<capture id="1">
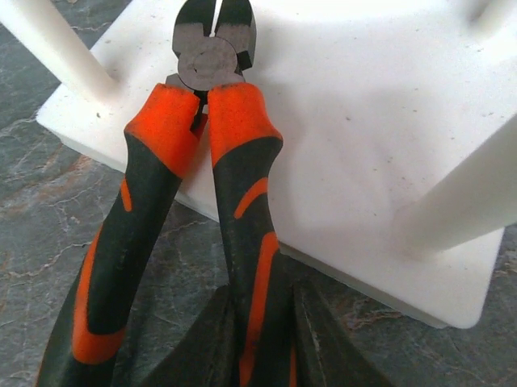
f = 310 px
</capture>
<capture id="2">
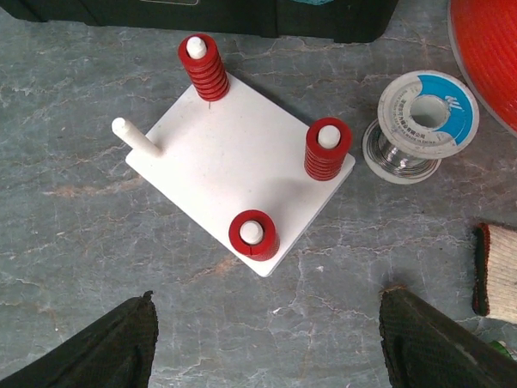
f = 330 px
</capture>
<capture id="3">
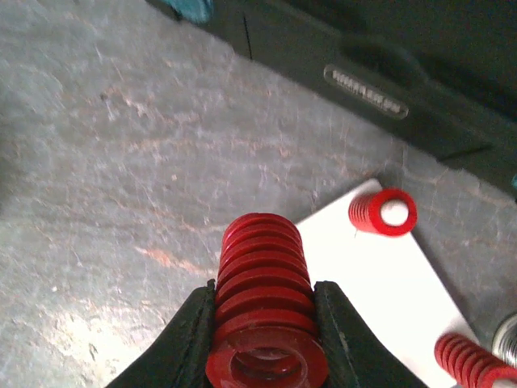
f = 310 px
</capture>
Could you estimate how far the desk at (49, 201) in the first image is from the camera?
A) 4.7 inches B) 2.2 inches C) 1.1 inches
A
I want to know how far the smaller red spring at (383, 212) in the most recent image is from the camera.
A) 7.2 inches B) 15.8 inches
A
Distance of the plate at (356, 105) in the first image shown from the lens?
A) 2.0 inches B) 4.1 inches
B
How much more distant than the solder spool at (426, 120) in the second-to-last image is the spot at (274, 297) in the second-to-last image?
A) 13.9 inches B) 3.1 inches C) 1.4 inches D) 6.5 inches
C
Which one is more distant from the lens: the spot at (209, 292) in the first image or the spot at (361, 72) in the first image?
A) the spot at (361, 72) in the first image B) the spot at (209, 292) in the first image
A
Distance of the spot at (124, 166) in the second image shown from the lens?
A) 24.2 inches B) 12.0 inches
B
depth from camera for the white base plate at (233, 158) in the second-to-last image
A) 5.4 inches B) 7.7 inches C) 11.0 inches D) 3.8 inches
C
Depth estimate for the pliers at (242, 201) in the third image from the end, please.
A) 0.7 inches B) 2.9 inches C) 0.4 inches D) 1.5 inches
B
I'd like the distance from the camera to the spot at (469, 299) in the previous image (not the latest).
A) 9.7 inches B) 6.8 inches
A
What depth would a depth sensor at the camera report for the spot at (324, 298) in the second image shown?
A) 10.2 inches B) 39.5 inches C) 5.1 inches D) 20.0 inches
A
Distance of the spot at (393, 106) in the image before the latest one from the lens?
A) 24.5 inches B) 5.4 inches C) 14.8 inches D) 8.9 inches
D
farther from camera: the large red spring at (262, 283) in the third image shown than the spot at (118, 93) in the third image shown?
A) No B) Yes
A
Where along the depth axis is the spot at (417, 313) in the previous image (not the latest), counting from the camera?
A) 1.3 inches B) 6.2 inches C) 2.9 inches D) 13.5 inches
C
